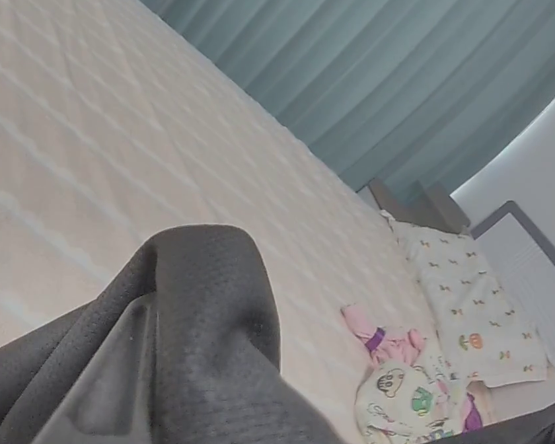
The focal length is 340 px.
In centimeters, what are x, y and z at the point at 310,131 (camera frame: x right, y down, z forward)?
(16.3, -40.9, 158.4)

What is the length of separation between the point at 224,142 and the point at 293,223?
0.220 meters

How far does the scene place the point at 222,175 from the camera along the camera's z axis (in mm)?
612

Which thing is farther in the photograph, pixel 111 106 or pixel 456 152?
pixel 456 152

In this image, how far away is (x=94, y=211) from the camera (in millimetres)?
330

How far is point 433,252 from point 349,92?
0.739 meters

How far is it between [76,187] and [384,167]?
63.81 inches

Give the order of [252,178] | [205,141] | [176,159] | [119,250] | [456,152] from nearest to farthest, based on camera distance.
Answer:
1. [119,250]
2. [176,159]
3. [205,141]
4. [252,178]
5. [456,152]

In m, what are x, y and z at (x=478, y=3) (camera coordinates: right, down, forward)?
(0.938, -0.848, 1.261)

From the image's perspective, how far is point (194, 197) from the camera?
1.641ft

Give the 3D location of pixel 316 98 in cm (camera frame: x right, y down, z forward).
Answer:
(18.7, -53.2, 148.3)

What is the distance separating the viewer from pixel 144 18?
0.811 meters

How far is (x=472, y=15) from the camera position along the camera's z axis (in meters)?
1.291

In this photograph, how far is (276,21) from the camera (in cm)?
126.3

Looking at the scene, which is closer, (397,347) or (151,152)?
(151,152)

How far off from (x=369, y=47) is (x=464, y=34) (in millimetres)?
450

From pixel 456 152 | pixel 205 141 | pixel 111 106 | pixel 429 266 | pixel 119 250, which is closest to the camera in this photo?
pixel 119 250

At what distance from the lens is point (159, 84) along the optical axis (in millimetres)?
628

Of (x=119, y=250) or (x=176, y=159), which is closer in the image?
(x=119, y=250)

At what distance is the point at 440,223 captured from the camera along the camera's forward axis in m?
1.622

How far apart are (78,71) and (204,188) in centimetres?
27.7

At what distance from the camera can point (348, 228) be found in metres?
0.988

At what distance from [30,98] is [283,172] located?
0.627 m
